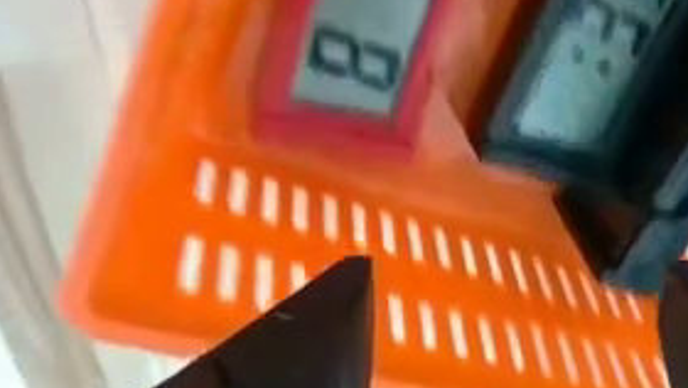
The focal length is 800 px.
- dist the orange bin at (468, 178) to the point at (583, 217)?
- 29 mm.
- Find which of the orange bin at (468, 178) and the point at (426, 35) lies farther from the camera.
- The orange bin at (468, 178).
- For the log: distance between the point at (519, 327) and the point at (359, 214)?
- 43 mm.
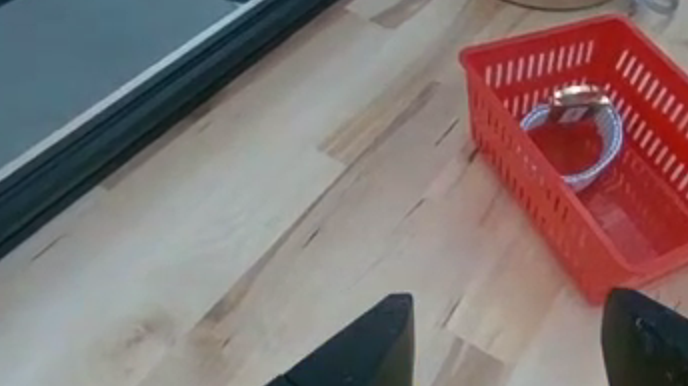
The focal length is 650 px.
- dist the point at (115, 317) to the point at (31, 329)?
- 34 mm.
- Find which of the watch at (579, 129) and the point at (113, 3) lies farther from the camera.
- The point at (113, 3).
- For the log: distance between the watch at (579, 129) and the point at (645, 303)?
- 294 mm.
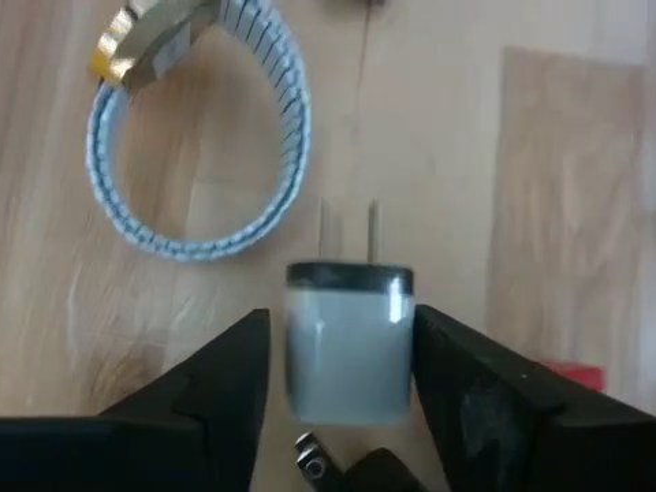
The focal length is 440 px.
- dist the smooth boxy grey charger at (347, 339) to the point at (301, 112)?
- 56 mm.
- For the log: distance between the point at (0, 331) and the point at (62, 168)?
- 47 mm.
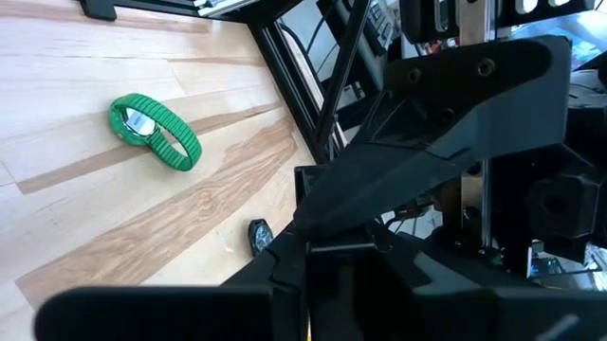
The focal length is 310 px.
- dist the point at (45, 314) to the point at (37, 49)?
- 271 mm.
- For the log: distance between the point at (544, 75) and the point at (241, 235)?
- 295 mm.
